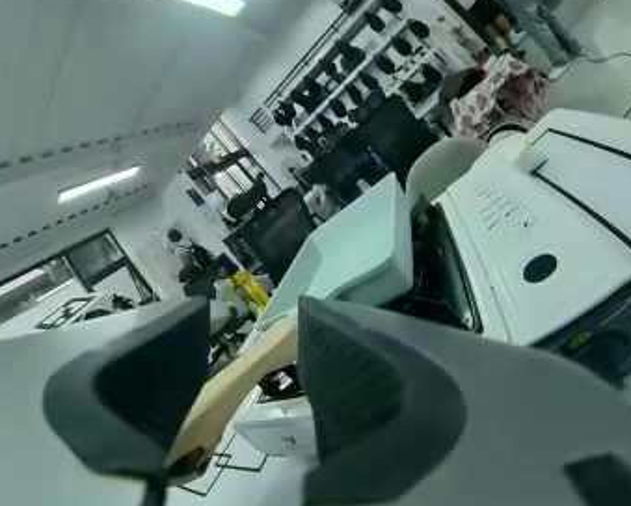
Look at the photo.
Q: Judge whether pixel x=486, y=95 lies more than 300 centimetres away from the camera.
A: No.
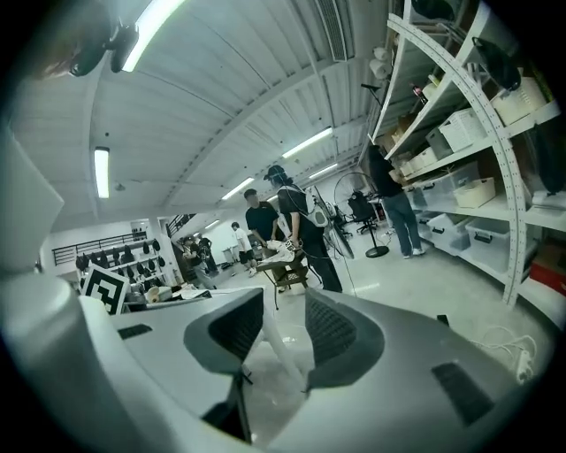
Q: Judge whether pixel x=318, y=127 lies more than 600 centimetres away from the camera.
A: No.
